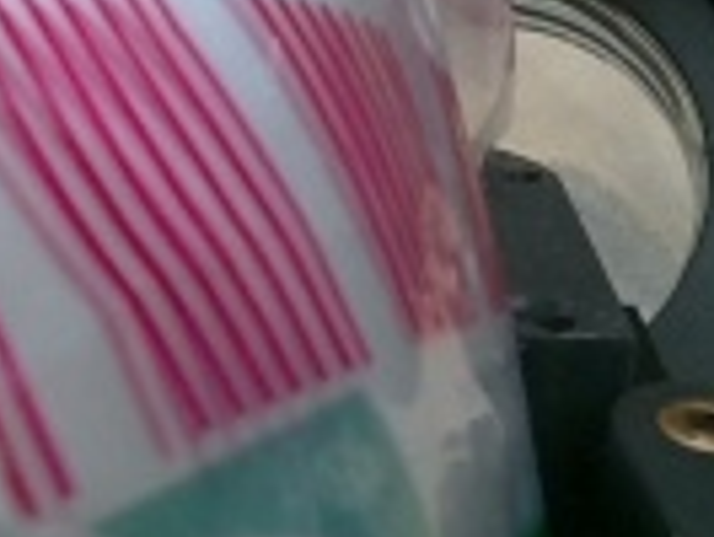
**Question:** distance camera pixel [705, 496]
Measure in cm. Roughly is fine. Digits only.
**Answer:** 7

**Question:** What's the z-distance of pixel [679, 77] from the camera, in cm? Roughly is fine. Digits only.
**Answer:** 13

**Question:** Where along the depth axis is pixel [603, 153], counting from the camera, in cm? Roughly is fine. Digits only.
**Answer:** 14

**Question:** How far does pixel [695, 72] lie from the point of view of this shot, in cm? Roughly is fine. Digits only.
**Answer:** 13

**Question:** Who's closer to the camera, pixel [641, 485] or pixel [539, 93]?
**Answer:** pixel [641, 485]

